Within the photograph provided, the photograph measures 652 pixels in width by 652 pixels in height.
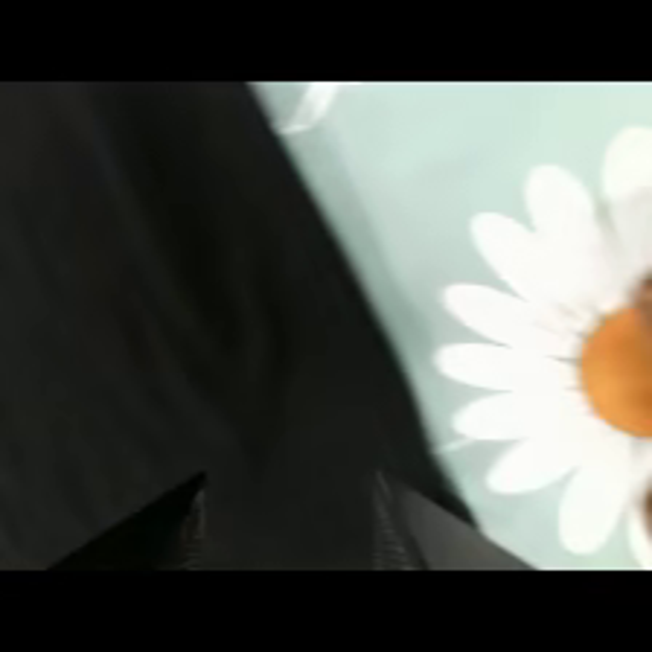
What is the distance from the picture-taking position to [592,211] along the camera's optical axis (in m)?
0.179

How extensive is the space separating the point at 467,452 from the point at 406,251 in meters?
0.071

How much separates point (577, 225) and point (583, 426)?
6.0 centimetres

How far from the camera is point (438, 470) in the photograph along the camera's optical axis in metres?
0.235

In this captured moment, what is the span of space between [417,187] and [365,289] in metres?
0.038

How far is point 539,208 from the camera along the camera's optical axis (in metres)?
0.186

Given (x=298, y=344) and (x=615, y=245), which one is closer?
(x=615, y=245)

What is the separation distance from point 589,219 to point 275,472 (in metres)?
0.157

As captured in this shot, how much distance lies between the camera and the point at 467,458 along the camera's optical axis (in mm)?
227

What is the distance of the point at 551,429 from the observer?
0.206 m

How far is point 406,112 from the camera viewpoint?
0.655 feet

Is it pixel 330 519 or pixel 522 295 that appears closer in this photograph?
pixel 522 295

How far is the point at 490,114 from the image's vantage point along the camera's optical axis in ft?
0.607

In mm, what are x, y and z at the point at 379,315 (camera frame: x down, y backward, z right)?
(-16, -227, 33)

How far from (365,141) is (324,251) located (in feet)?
0.128

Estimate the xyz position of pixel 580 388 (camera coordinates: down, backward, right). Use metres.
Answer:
(0.008, -0.198, 0.088)

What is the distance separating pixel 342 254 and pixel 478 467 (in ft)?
0.281

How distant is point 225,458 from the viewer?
294 millimetres

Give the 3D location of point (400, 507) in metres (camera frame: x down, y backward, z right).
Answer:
(0.037, -0.167, 0.029)

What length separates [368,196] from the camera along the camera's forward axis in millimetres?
216
